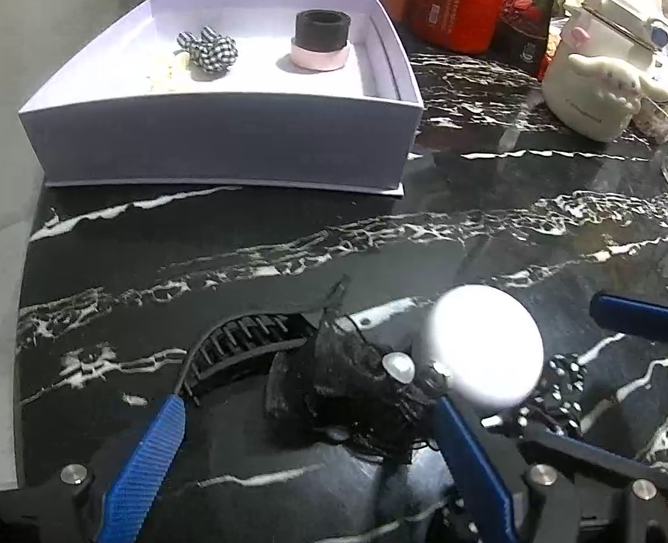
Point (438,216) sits 20.9 centimetres from the camera.
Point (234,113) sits 17.0 centimetres from the camera.
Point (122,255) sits 17.2 centimetres from the camera.
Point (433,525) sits 11.8 centimetres from the camera.
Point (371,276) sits 18.0 centimetres from the camera.
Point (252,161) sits 19.4 centimetres from the camera.
